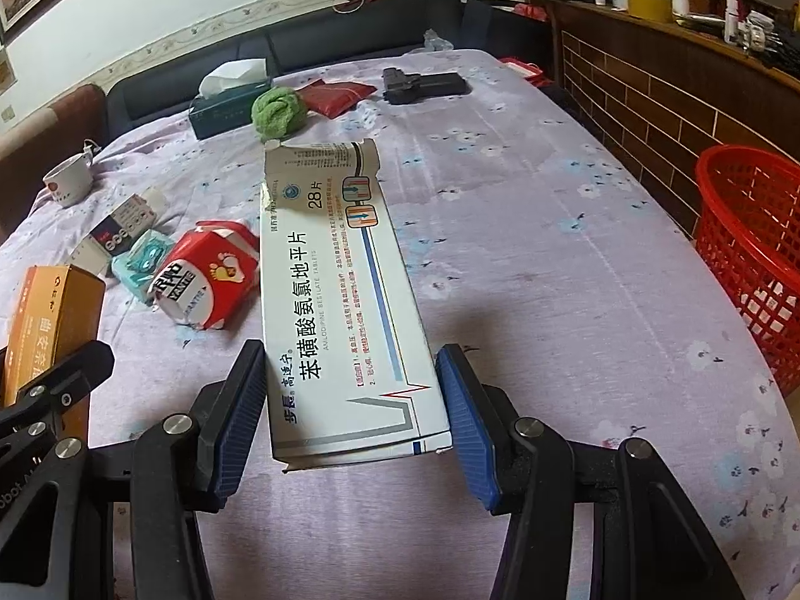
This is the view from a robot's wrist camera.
Is the 4 inches opening of the gripper too small for the long white medicine box at (x=339, y=281)?
Answer:
no
The red tissue packet at (x=206, y=275) is where the long white medicine box at (x=339, y=281) has to end up. Which way does it move, left or right?
Answer:
left
Taking the teal tissue packet at (x=143, y=262) as the fixed target, in which direction, right or left, must the long white medicine box at (x=339, y=281) travel within the frame?
Answer:
left
Is the red tissue packet at (x=206, y=275) a place that the long white medicine box at (x=339, y=281) reaches by moving closer to the camera or farther from the camera?
Answer:
farther
quick one: does the orange box at (x=54, y=313) move right or left to get to the red tissue packet at (x=206, y=275)?
Answer:
right
